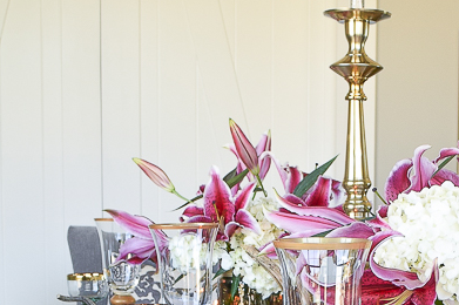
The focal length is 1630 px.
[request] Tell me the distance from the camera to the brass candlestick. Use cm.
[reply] 218 cm
